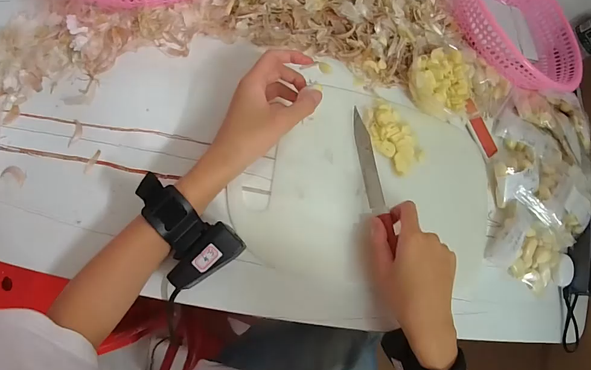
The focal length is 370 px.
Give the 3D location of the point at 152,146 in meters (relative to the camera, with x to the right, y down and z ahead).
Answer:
(-0.142, -0.041, 0.351)

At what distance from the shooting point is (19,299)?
1.503 feet

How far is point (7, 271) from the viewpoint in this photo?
0.463 metres

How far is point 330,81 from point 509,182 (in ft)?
0.860

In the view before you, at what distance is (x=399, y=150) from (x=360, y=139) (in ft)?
0.164

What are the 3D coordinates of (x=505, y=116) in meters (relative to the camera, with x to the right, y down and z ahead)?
(0.300, -0.107, 0.466)

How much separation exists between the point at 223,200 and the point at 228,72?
14.2 cm

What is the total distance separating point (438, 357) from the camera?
289mm

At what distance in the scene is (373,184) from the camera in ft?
1.234

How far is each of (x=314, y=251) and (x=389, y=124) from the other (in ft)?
0.540

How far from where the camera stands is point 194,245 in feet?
1.003

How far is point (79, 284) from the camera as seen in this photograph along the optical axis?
0.865ft

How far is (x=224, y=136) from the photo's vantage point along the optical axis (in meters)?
0.311

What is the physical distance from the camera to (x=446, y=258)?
320 mm

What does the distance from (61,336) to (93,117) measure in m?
0.221

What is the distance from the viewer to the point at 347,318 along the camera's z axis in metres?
0.353

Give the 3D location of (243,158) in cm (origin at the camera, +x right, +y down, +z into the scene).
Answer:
(-4.3, -2.3, 31.0)

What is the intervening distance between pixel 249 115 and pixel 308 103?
0.053 m
